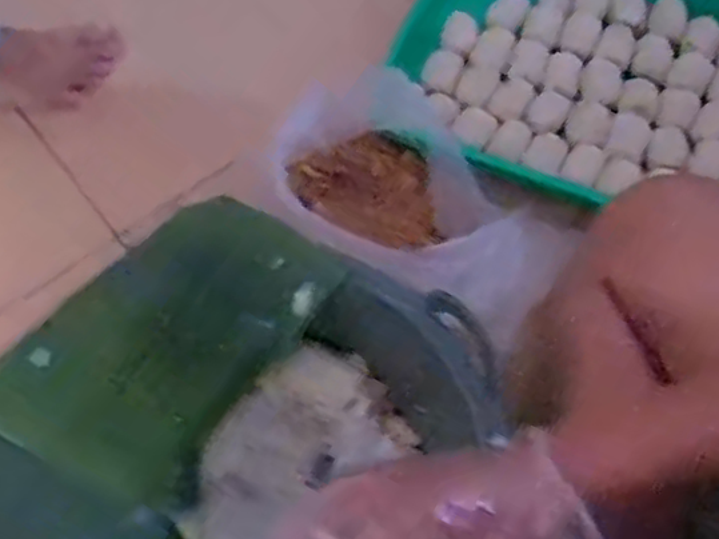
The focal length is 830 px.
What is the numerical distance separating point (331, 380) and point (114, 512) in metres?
0.180

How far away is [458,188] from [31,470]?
42.1 cm

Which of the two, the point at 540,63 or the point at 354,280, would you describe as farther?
the point at 540,63

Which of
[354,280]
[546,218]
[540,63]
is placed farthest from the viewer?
[540,63]

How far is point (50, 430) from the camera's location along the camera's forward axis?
0.596 meters

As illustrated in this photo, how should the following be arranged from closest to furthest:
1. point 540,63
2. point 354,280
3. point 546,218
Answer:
point 354,280 → point 546,218 → point 540,63

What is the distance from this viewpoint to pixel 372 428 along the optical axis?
67.4 cm

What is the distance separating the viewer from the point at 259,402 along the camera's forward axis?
2.126 ft

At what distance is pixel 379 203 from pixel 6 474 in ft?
1.256

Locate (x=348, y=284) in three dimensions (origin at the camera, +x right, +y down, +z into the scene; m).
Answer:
(-0.007, 0.012, 0.660)

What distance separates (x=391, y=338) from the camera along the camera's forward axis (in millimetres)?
677

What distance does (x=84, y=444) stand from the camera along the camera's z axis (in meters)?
0.603

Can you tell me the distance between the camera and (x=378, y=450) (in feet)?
2.212

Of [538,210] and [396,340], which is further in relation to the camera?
[538,210]

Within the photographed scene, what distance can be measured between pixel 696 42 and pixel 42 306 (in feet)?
2.465

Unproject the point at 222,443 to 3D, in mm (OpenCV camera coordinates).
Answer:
(-102, 131, 643)

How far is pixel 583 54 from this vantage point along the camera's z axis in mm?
826

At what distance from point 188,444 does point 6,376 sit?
0.134 metres

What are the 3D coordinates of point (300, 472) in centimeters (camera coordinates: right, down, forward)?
(-4.5, 16.0, 66.1)

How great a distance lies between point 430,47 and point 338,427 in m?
0.403

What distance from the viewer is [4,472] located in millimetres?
571

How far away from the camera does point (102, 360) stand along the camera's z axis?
0.614m

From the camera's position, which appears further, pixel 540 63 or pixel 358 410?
pixel 540 63
